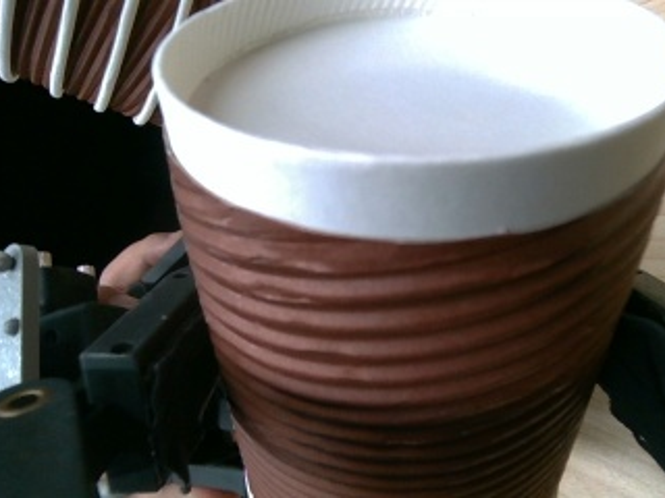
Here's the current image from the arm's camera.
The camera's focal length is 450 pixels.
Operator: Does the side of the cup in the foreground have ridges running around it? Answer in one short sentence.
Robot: Yes, the side of the cup has ridges running around it.
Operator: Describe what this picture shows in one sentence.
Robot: A close-up of a brown and white paper cup, with black mechanical parts, part of a hand and a pale wooden surface around it.
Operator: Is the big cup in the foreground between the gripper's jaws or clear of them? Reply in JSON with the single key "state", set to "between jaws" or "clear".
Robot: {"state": "between jaws"}
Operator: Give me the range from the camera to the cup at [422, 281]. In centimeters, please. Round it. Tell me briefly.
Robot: The estimated depth of the cup at [422, 281] from the camera is 5 cm.
